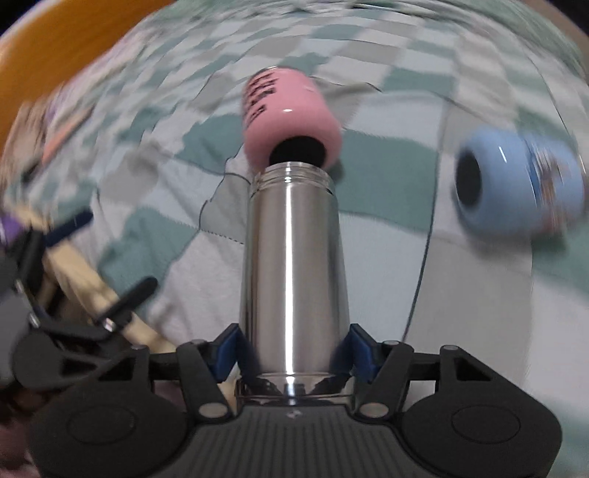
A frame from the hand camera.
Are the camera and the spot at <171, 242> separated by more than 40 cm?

Nope.

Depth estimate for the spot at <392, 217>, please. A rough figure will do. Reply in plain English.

Somewhere near 20 cm.

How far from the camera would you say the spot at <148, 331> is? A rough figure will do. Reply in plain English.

It's 20 cm away.

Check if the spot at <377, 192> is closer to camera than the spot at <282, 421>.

Nope.

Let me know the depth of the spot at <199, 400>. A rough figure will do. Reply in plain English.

6 cm.

